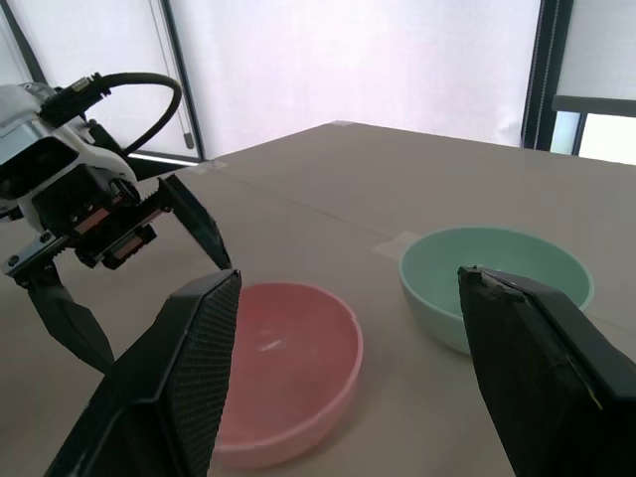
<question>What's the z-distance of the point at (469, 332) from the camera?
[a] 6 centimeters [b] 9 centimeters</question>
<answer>[b]</answer>
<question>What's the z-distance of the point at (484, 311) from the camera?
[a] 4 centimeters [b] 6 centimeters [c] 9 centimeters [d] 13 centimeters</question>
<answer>[c]</answer>
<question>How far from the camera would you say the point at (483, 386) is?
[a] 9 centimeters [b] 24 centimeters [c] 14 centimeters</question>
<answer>[a]</answer>
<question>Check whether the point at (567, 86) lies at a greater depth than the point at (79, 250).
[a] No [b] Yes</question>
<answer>[b]</answer>
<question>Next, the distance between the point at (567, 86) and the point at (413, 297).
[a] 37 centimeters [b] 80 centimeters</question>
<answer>[b]</answer>
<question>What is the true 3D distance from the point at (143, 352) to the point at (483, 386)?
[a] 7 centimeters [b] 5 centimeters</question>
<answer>[a]</answer>
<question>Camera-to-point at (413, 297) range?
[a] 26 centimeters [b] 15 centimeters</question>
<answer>[a]</answer>
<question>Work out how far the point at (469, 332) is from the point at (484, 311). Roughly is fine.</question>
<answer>1 centimeter</answer>
